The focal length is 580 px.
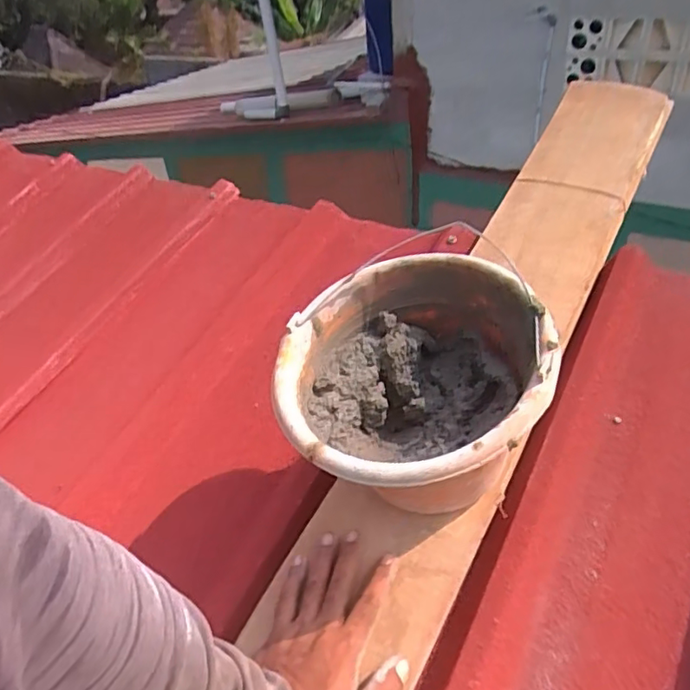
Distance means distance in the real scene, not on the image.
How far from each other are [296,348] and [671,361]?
45.8cm

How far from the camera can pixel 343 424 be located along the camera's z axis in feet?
1.833

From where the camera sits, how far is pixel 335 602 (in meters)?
0.535

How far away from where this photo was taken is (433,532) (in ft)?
1.907

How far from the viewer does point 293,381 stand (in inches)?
21.09

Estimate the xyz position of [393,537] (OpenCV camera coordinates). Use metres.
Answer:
(0.049, 0.193, 0.582)

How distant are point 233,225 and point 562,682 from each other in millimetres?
910

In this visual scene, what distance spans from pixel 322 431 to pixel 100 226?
844mm

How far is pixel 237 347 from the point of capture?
0.883 meters

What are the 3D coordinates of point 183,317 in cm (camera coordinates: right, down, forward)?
(-27.4, -4.6, 98.3)

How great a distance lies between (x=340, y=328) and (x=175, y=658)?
1.133 ft

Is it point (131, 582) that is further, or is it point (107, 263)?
point (107, 263)

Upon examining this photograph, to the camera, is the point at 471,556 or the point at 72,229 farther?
the point at 72,229

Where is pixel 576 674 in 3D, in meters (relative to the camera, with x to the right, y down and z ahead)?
(0.207, 0.294, 0.516)

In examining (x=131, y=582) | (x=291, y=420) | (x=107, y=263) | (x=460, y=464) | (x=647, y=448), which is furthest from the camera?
(x=107, y=263)

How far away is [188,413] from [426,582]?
1.396ft

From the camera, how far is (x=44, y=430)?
83.1 cm

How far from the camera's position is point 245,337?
885 millimetres

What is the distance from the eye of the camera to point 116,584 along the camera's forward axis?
0.343 meters

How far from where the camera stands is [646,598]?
54.5 centimetres

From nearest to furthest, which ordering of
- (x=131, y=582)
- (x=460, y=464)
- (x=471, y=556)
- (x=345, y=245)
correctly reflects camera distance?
1. (x=131, y=582)
2. (x=460, y=464)
3. (x=471, y=556)
4. (x=345, y=245)

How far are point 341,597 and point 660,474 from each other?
36.2 centimetres

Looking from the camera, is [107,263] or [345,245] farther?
[107,263]
